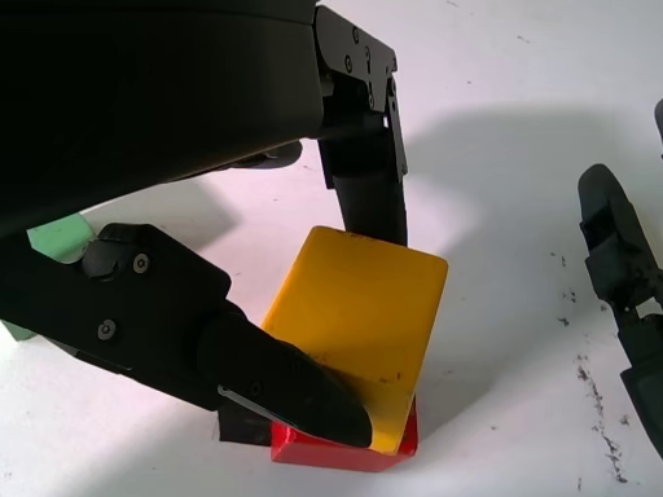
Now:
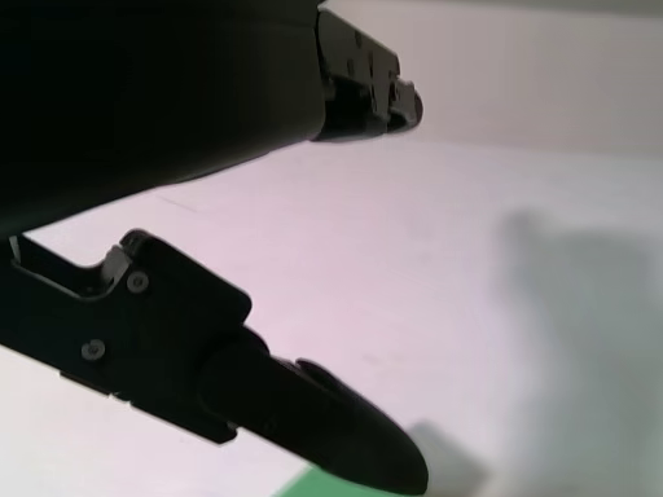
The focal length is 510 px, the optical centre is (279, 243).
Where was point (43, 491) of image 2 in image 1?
out of view
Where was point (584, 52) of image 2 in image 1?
out of view
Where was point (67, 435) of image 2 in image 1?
out of view
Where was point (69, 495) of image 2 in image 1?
out of view
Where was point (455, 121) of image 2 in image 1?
out of view
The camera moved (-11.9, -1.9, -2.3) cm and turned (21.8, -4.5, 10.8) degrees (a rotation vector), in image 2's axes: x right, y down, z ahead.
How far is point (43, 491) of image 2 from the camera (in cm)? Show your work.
Match in image 1: out of view, so can't triangulate
Depth by eye ~ 27.7 cm
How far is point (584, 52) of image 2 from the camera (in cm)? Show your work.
Match in image 1: out of view, so can't triangulate
Depth by eye ~ 47.9 cm
